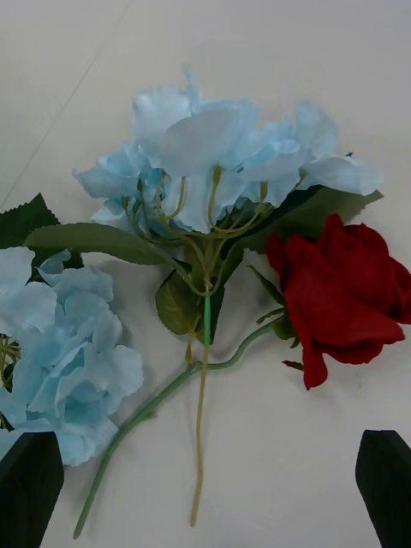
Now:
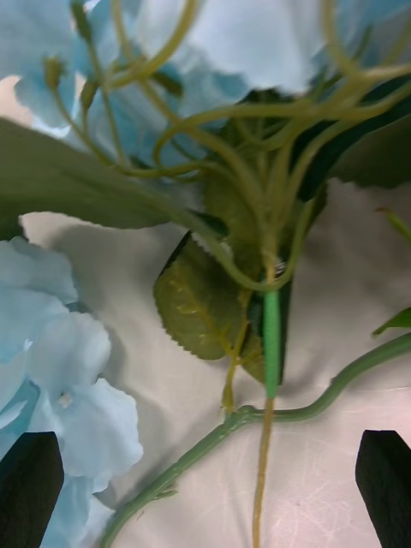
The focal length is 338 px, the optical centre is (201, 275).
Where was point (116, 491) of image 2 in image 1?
[119, 418]
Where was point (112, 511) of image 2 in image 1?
[117, 429]
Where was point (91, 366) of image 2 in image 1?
[114, 338]
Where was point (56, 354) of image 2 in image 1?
[101, 326]
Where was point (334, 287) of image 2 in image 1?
[244, 300]
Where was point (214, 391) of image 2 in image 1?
[181, 355]
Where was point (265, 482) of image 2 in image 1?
[206, 406]
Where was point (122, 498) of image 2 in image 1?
[123, 422]
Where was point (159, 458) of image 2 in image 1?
[148, 395]
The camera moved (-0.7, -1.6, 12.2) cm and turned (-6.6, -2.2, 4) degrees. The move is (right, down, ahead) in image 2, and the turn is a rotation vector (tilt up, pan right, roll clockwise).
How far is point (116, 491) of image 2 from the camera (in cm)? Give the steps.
In image 1: (119, 418)
Lens distortion: too large to triangulate
Estimated depth ≈ 15.6 cm
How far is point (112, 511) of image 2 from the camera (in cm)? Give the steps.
In image 1: (117, 429)
Lens distortion: too large to triangulate
Estimated depth ≈ 15.5 cm
